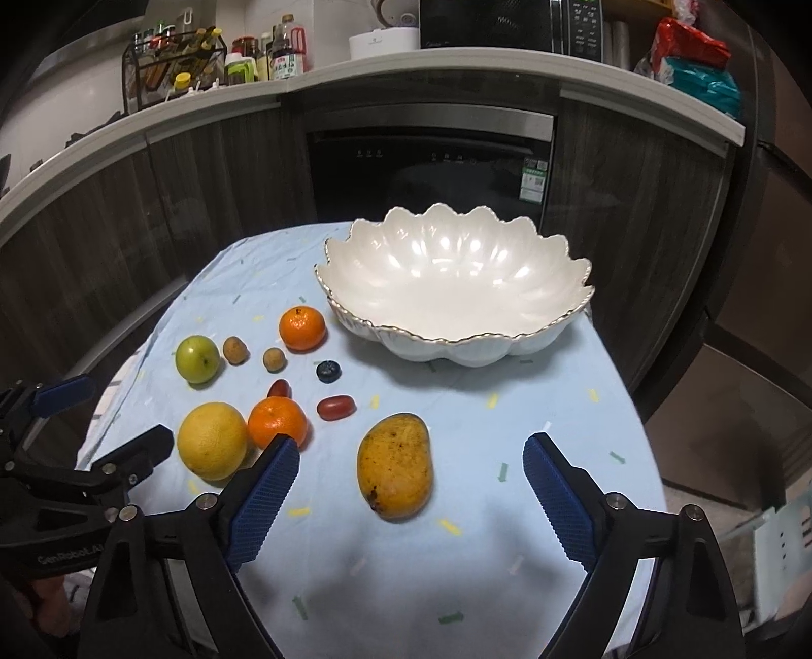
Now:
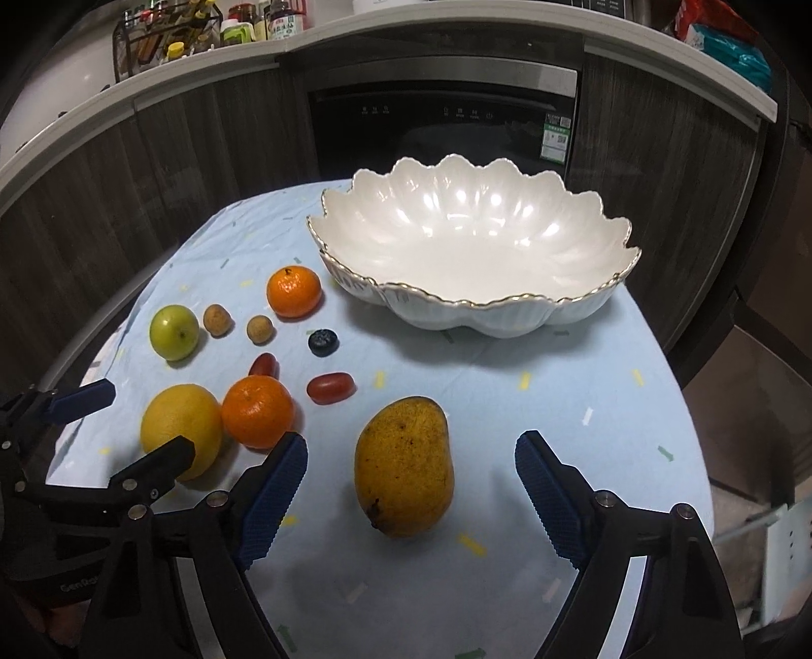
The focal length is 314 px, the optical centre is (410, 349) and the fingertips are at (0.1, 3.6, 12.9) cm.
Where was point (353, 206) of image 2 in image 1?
[352, 254]
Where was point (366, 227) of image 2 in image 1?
[362, 272]
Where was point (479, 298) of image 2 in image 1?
[453, 336]
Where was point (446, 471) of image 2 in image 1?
[427, 466]
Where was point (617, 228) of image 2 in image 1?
[577, 268]
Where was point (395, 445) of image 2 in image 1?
[388, 447]
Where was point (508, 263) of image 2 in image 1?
[484, 301]
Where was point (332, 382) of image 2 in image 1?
[337, 403]
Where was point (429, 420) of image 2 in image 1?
[414, 430]
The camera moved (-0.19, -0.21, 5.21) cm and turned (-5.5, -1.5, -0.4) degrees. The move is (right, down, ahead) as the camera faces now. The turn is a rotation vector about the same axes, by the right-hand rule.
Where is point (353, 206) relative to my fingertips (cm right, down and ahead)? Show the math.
In image 1: (352, 254)
Lens distortion: too large to triangulate
Depth by eye ≈ 28.9 cm
Right of the camera ≈ -5.7 cm
Down from the camera ≈ -14.4 cm
Offset = (right, down, depth) - fingertips = (-5.7, -14.4, 28.9) - (0.1, 3.6, 12.9) = (-5.8, -18.0, 16.0) cm
Between the fingers? no
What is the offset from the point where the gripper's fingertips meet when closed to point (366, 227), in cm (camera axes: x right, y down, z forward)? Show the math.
In image 1: (362, 272)
Lens distortion: too large to triangulate
Depth by eye ≈ 29.7 cm
Right of the camera ≈ -4.5 cm
Down from the camera ≈ -12.3 cm
Offset = (right, down, depth) - fingertips = (-4.5, -12.3, 29.7) - (0.1, 3.6, 12.9) = (-4.6, -15.9, 16.8) cm
Between the fingers? no
